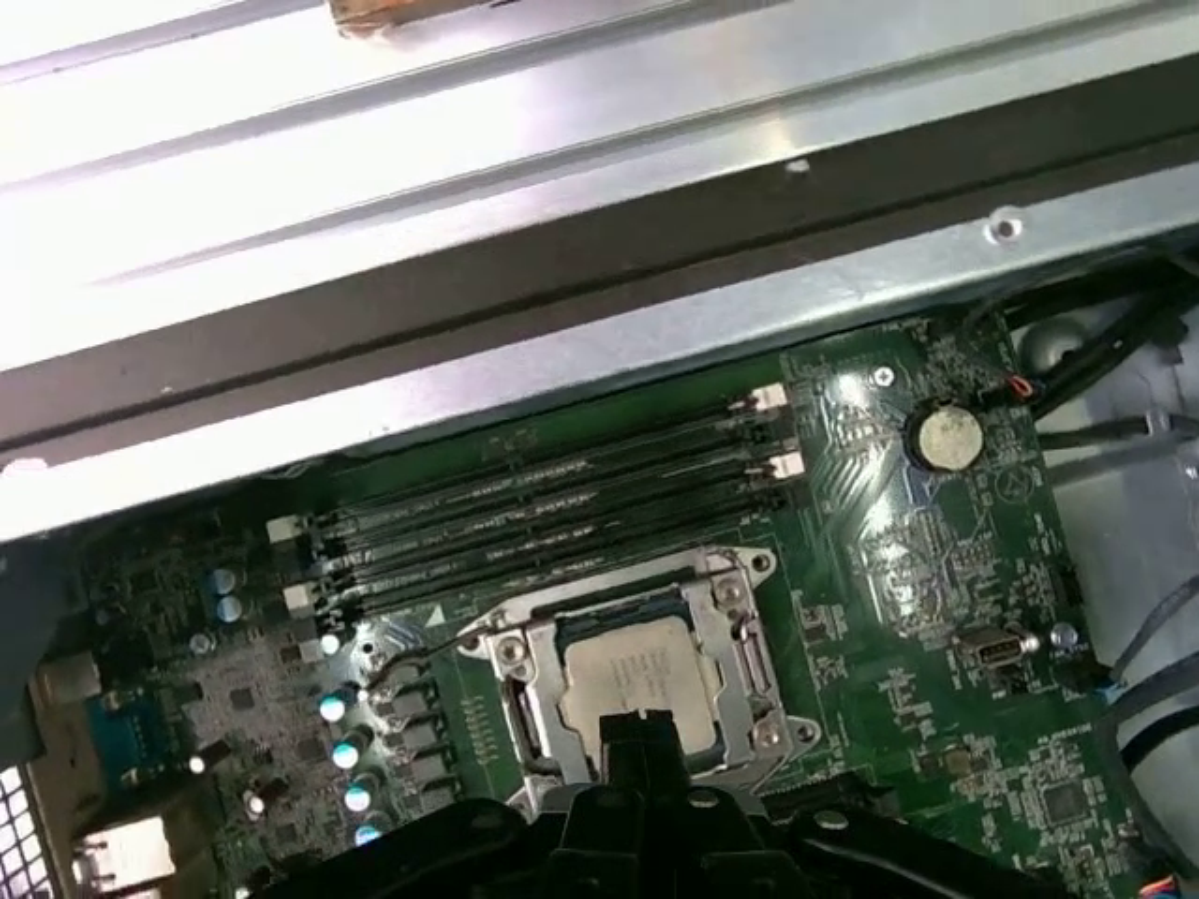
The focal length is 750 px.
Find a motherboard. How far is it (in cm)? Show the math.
Pixel: (797, 547)
Edge pixels: (189, 786), (1079, 593)
Span in the image = √((1079 - 189)² + (786 - 593)²) = 911 px
Physical span ≈ 28.1 cm
Depth = focal length · physical span / span in the image = 750 · 28.1 / 911 = 23.1 cm
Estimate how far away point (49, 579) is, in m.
0.184
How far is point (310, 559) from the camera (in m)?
0.220
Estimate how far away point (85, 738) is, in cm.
21.6
